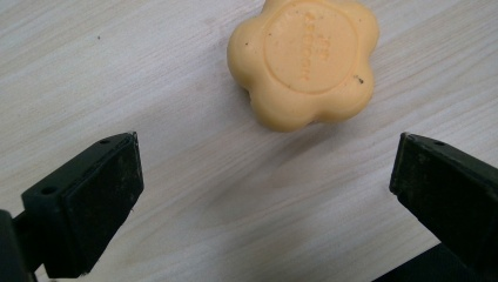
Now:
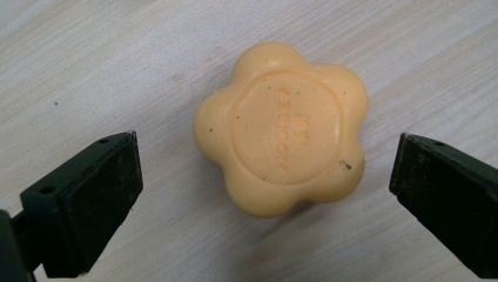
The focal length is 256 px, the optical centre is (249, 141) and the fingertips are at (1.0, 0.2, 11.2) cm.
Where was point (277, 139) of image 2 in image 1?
[302, 54]
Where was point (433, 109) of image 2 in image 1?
[433, 61]
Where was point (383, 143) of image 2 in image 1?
[388, 89]
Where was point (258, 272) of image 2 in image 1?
[272, 197]
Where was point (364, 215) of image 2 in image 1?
[369, 151]
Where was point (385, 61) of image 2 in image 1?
[392, 17]
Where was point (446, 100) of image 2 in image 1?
[444, 53]
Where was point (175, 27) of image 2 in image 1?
out of view
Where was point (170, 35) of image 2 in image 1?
out of view
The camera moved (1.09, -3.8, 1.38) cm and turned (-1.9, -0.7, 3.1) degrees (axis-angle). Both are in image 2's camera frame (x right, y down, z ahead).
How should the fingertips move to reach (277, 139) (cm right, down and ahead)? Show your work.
Same point in image 1: (302, 54)
Lens distortion: small
With the camera's turn undone = (302, 54) rotated by (1.9, 0.7, -3.1) degrees = (301, 41)
Parallax in y = 41 - 139 = -98 px
Pixels from centre = 41 - 141 = -100 px
Depth = (focal length · move down - pixels from centre · move ahead) / parallax = (256 · (-3.8) - (-100) · 1.38) / (-98) = (-972.8 - (-138)) / (-98) = -834.8 / (-98) = 8.5 cm
Right of the camera = (x - centre x) · depth / focal length = (277 - 249) · 8.5 / 256 = 0.9 cm
Down from the camera = (y - centre y) · depth / focal length = (139 - 141) · 8.5 / 256 = -0.1 cm
From the fingertips = (right, down, depth) - fingertips = (0.9, -0.1, 8.5) - (1.0, 0.2, 11.2) = (-0.1, -0.3, -2.7) cm
Would the fingertips close on that exact spot? maybe
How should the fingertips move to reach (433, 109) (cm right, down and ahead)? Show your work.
Same point in image 1: (433, 61)
Lens distortion: small
With the camera's turn undone = (433, 61) rotated by (1.9, 0.7, -3.1) degrees = (435, 41)
Parallax in y = 41 - 109 = -68 px
Pixels from centre = 41 - 141 = -100 px
Depth = (focal length · move down - pixels from centre · move ahead) / parallax = (256 · (-3.8) - (-100) · 1.38) / (-68) = (-972.8 - (-138)) / (-68) = -834.8 / (-68) = 12.3 cm
Right of the camera ≈ 9.0 cm
Down from the camera ≈ -1.5 cm
From the fingertips = (right, down, depth) - fingertips = (9.0, -1.5, 12.3) - (1.0, 0.2, 11.2) = (8.0, -1.7, 1.1) cm
Would the fingertips close on that exact spot? no
